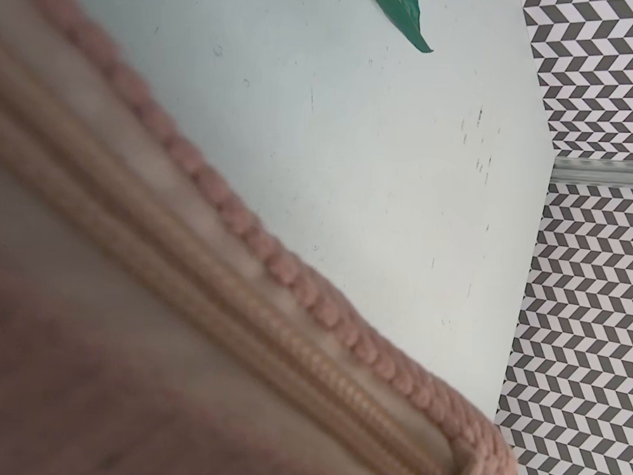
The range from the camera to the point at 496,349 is 63 centimeters.
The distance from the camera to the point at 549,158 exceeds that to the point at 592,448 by 13 centimeters.
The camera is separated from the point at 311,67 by 28 centimeters.
